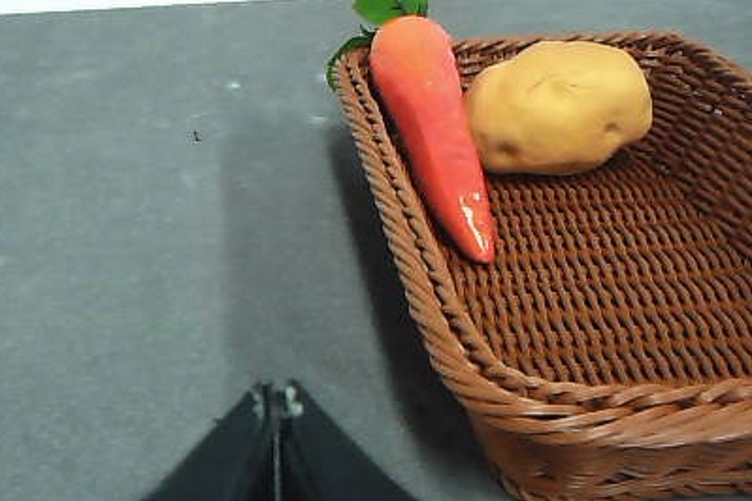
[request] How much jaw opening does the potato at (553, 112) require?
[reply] 0.085 meters
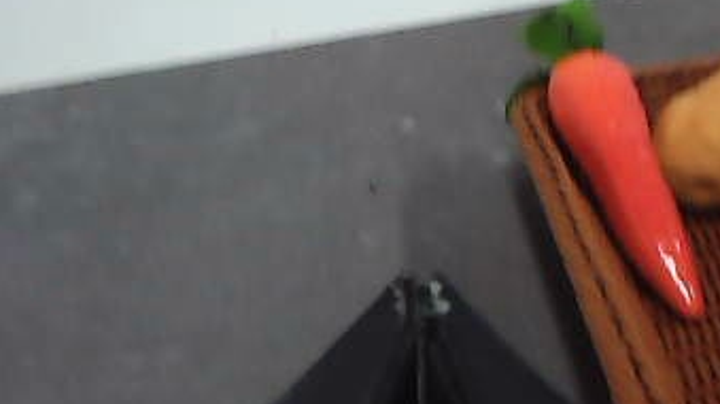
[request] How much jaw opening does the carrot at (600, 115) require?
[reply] 0.030 meters
